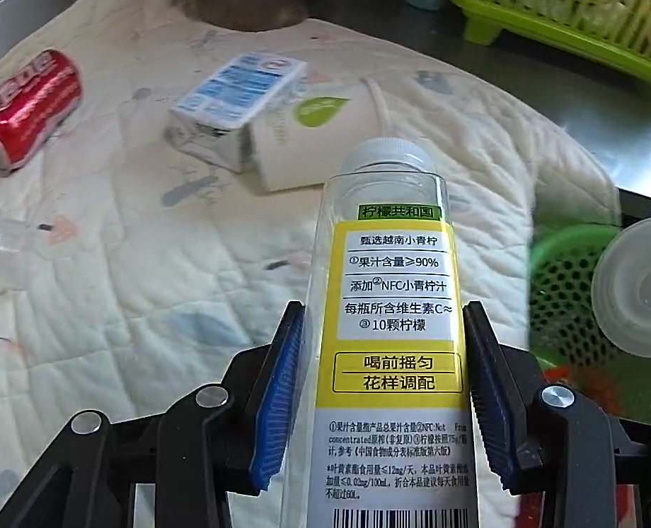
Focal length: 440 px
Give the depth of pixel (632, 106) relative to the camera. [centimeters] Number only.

44.5

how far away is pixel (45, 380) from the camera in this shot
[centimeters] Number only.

21.6

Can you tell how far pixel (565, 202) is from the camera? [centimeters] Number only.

37.1

